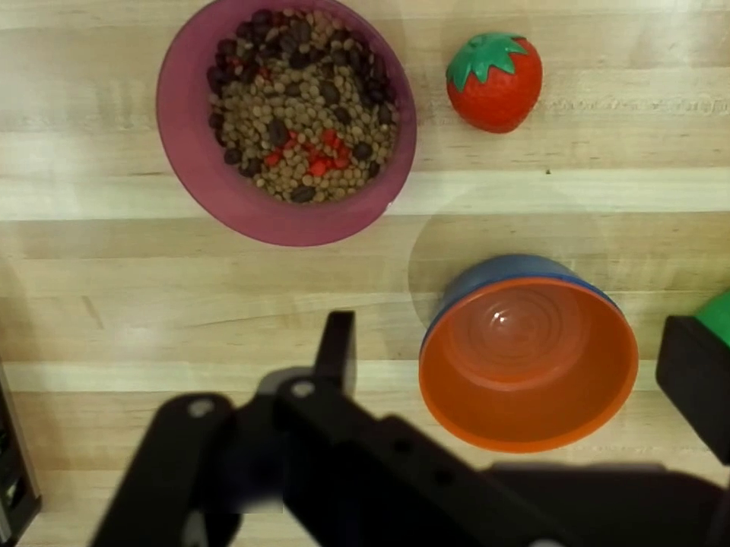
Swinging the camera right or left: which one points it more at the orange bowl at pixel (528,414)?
right
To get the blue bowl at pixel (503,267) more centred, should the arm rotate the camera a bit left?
no
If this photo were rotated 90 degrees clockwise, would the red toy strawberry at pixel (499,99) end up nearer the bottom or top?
bottom
